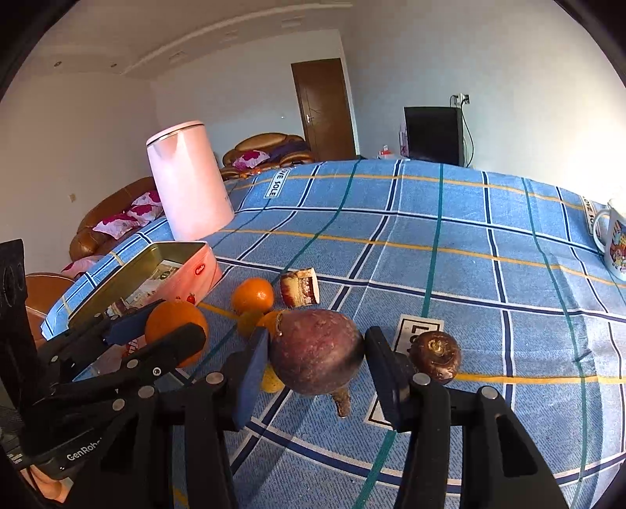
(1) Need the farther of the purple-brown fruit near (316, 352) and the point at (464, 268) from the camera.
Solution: The point at (464, 268)
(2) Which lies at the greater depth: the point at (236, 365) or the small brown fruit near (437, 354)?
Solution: The small brown fruit near (437, 354)
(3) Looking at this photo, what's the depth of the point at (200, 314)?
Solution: About 14.2 cm
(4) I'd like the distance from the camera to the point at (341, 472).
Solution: About 9.9 cm
